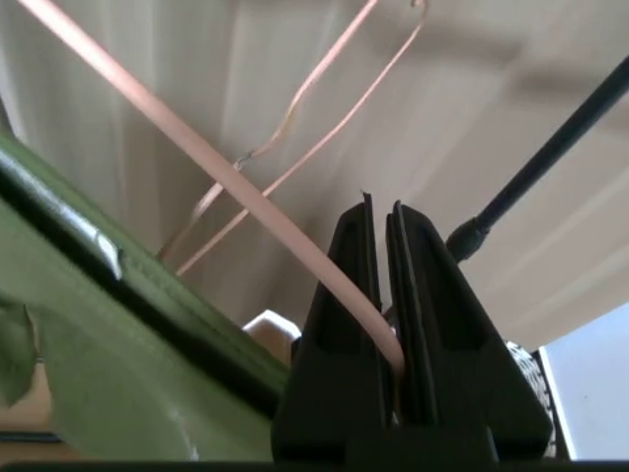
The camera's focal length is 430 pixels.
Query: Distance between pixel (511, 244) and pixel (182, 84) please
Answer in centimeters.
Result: Pixel (182, 84) lies at a distance from pixel (511, 244) of about 67.0 centimeters.
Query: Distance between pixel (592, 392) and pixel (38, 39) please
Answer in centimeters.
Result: Pixel (38, 39) lies at a distance from pixel (592, 392) of about 140.0 centimeters.
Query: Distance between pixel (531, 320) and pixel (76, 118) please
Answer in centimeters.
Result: Pixel (76, 118) lies at a distance from pixel (531, 320) of about 113.7 centimeters.
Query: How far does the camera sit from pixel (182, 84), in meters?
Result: Pixel (182, 84) sits 0.647 meters from the camera.
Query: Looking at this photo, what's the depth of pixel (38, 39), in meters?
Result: The camera sees pixel (38, 39) at a depth of 0.586 meters.
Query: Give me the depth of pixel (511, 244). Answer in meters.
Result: From the lens, pixel (511, 244) is about 0.832 meters away.
